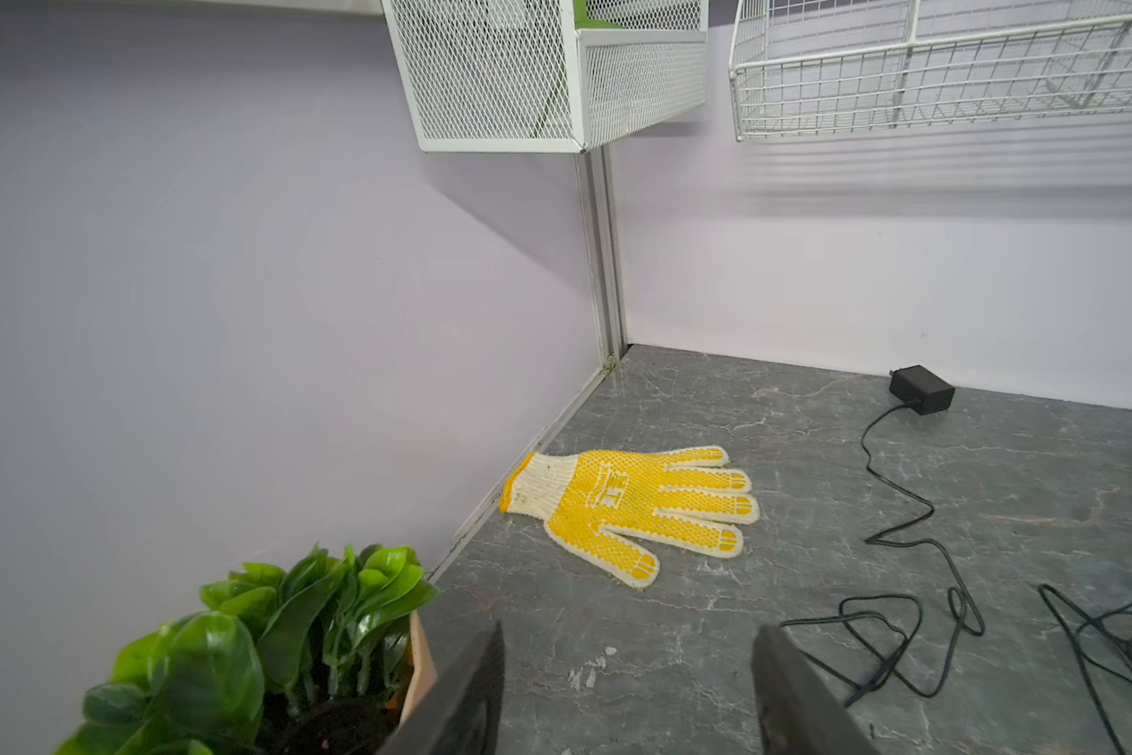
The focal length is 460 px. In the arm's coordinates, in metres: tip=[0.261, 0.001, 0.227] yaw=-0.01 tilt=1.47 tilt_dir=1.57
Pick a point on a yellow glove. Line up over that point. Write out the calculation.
Yellow glove: pixel (635, 501)
Spot straight below the gripper: below the image
Gap right in the image ≈ 0.003 m
Gap up in the image ≈ 0.256 m
Image right, in the arm's axes = (cos(yaw), sin(yaw)) = (cos(-0.01), sin(-0.01)) = (1.000, -0.010)
Image up, in the arm's axes = (-sin(yaw), cos(yaw)) = (0.010, 1.000)
Move = gap right × image right + gap up × image up = 0.003 × (1.000, -0.010) + 0.256 × (0.010, 1.000) = (0.006, 0.256) m
Goal = tip + move = (0.261, 0.001) + (0.006, 0.256) = (0.267, 0.257) m
Length of the move = √(0.006² + 0.256²) = 0.256 m
Lined up to begin with (within 0.02 m)? 0.256 ≥ 0.02, so no
